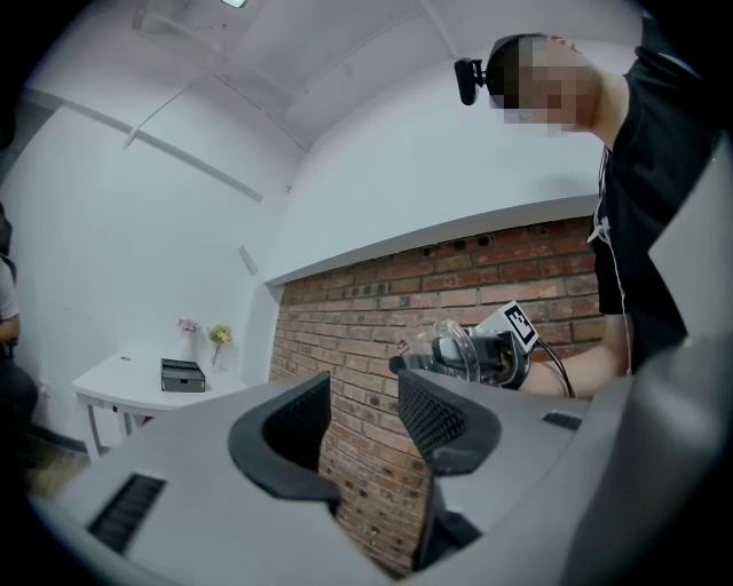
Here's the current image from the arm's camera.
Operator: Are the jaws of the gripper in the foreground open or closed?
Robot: They are open.
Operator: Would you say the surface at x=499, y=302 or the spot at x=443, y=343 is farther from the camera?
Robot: the surface at x=499, y=302
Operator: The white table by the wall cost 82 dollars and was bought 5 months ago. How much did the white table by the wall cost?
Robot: 82 dollars
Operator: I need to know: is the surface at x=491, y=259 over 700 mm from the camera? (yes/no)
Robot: no
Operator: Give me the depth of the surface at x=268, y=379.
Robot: 1040 mm
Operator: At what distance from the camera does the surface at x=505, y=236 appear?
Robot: 428 mm
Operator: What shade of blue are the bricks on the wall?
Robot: The bricks are not blue; they are reddish-brown.
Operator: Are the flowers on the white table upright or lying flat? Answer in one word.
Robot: Upright
